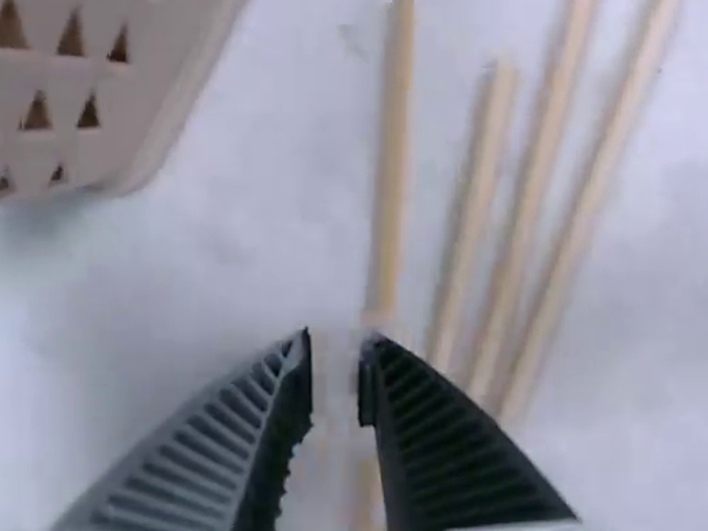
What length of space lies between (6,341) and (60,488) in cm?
4.9

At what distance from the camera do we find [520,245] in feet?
0.496

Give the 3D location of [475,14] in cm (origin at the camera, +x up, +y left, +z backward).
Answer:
(5.9, -2.9, -14.4)

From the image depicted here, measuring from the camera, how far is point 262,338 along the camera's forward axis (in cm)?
16.9

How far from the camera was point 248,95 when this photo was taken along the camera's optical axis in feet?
0.513

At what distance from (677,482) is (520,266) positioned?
0.066 m

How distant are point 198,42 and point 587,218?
0.105 m

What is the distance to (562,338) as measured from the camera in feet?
0.504

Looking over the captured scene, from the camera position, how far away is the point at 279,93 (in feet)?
0.508

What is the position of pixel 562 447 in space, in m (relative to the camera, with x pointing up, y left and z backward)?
(-0.046, -0.053, -0.159)

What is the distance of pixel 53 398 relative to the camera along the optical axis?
18.6cm

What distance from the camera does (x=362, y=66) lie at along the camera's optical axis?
15.0 cm

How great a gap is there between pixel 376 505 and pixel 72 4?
14.1 cm

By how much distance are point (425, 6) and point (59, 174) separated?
92 millimetres

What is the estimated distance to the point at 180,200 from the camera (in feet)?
0.544

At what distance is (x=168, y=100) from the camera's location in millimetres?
156

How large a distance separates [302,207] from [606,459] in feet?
0.327

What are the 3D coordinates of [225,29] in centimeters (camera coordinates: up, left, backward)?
(6.0, 3.2, -15.4)
